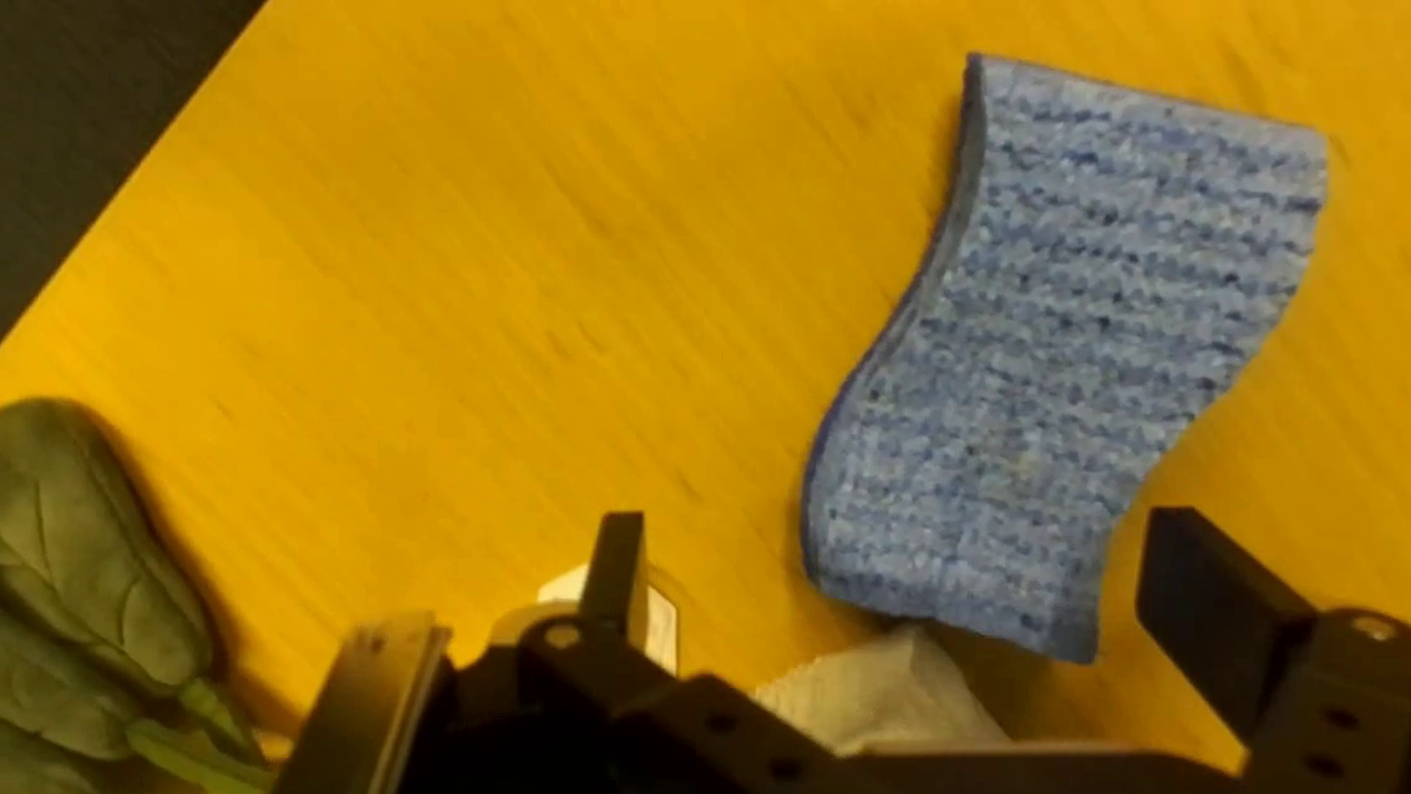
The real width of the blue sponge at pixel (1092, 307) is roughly 5.9 cm.
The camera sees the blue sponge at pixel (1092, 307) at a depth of 16.8 cm.
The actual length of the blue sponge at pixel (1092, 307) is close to 10.7 cm.
